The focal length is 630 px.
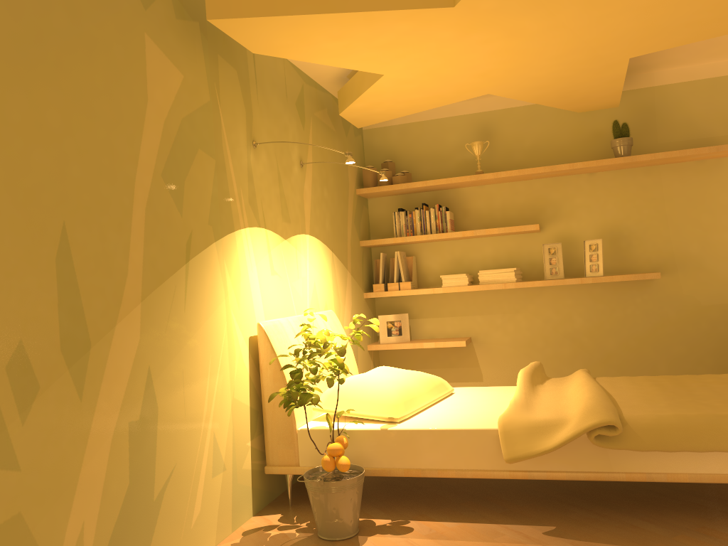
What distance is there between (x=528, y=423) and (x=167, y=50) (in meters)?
2.12

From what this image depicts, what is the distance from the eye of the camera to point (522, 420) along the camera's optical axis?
2637 millimetres

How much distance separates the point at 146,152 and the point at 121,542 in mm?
1369

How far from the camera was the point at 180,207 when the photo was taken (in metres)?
2.55

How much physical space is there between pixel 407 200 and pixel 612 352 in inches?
75.7

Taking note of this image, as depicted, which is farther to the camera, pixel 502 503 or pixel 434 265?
pixel 434 265

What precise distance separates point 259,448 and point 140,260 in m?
1.21

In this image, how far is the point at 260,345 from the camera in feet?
9.89

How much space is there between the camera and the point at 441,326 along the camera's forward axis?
4953 mm

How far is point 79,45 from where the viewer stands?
206 centimetres

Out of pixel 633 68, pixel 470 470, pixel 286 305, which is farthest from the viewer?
pixel 633 68

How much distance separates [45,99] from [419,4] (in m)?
1.50

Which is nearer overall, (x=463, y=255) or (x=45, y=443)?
(x=45, y=443)

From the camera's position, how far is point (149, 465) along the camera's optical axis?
7.34 feet

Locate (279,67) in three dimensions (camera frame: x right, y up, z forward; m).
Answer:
(-0.49, 1.18, 3.61)

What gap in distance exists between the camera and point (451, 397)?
347 cm

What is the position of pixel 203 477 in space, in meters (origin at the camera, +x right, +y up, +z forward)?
(-0.65, -0.83, 2.56)

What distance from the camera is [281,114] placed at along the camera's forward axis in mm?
3584

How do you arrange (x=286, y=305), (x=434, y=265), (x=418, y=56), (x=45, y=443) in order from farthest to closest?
(x=434, y=265) → (x=286, y=305) → (x=418, y=56) → (x=45, y=443)

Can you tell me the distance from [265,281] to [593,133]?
2801mm

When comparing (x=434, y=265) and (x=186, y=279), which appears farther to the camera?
(x=434, y=265)

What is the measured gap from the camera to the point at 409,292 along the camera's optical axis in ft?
15.5

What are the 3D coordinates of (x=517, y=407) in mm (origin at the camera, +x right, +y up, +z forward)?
(672, -588, 2752)
